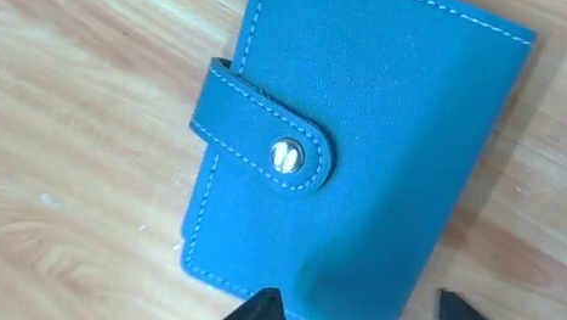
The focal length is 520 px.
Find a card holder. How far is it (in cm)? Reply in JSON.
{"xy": [352, 101], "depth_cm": 14.1}
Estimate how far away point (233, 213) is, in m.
0.16
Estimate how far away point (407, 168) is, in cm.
14.4
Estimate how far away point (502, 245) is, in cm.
16.5
